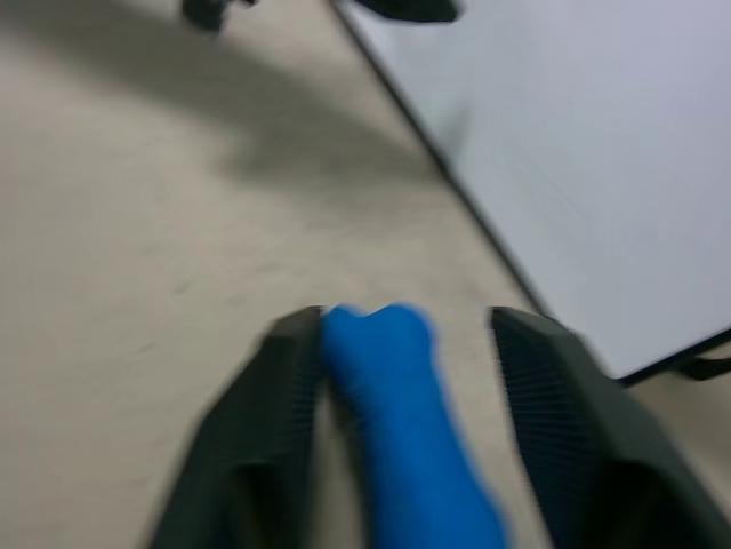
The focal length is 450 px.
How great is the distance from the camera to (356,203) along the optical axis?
0.662ft

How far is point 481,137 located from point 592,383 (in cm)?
16.2

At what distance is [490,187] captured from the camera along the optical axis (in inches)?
8.24

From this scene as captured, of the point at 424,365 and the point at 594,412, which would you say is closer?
the point at 594,412

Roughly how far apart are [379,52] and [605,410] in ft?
0.77

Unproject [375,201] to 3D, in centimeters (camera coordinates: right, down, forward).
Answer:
(0.7, -3.3, 20.8)

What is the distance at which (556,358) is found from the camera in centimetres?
7.5

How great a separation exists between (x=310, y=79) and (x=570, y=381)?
8.57 inches

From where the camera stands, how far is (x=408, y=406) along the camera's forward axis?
0.11 metres

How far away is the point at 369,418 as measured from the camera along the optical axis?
0.359ft

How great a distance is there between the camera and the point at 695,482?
6.1cm

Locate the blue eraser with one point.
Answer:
[400,435]

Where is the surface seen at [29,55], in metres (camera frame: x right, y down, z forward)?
(-0.119, -0.079, 0.160)

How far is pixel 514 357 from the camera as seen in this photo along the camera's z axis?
3.62 inches

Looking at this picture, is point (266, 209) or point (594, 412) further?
point (266, 209)

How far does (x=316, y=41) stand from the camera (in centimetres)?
26.7

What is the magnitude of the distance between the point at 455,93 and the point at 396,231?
0.07 meters

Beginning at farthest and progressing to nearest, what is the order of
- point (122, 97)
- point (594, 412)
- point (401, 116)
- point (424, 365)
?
point (401, 116)
point (122, 97)
point (424, 365)
point (594, 412)
